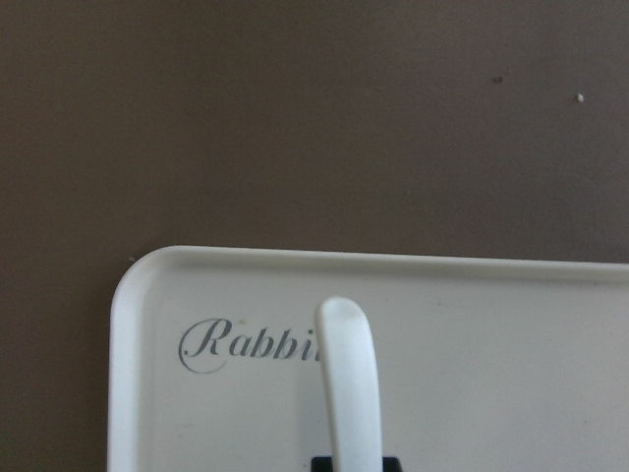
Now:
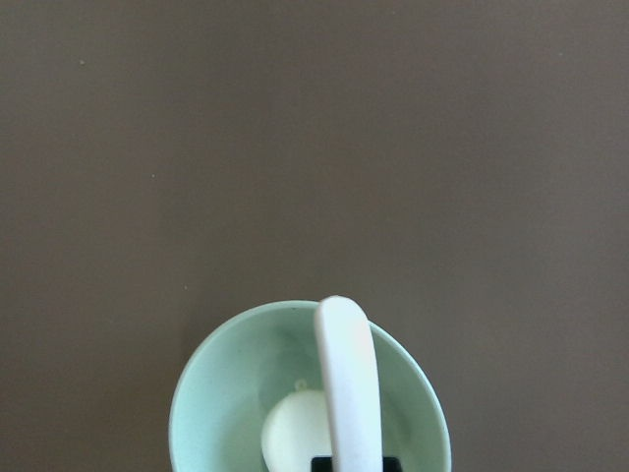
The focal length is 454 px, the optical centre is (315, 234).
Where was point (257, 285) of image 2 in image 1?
out of view
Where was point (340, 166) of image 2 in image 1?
out of view
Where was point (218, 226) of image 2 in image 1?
out of view
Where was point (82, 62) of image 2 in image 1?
out of view
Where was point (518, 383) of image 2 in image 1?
out of view
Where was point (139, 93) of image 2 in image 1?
out of view
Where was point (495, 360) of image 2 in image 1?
out of view
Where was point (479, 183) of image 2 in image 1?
out of view
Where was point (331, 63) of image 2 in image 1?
out of view
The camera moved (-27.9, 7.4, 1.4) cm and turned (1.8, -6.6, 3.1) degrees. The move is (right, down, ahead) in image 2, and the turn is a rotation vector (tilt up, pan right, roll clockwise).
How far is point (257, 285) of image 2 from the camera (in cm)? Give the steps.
Match in image 1: out of view, so can't triangulate
Depth ≈ 27.9 cm
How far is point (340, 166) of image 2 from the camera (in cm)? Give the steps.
Match in image 1: out of view, so can't triangulate
Depth ≈ 26.9 cm
